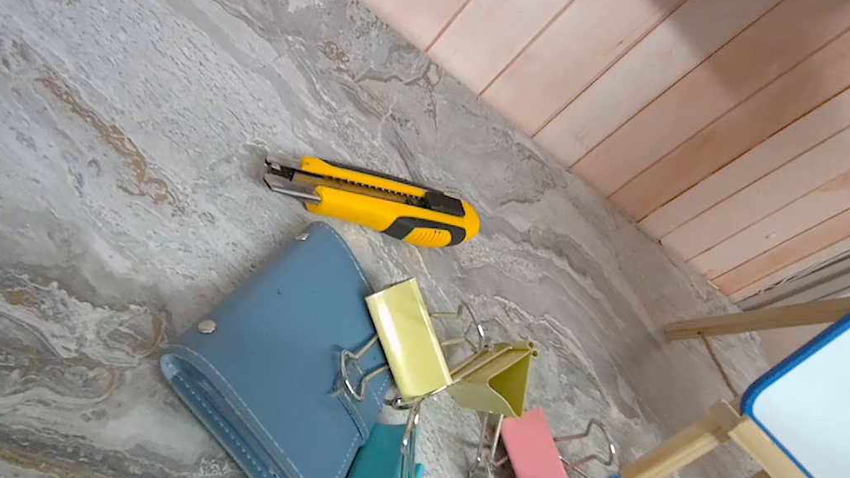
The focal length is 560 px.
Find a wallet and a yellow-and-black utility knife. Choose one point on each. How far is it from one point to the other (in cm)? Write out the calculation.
Wallet: pixel (253, 365), depth ≈ 20.3 cm
Yellow-and-black utility knife: pixel (413, 213), depth ≈ 31.3 cm
Difference in the image plane ≈ 9.8 cm
Depth difference = 31.3 − 20.3 = 11.0 cm
Total distance = √(difference in the image plane² + depth difference²) = √(9.8² + 11.0²) = 14.7 cm
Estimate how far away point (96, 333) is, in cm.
19.5
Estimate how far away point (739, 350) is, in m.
0.660
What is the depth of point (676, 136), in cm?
56.3
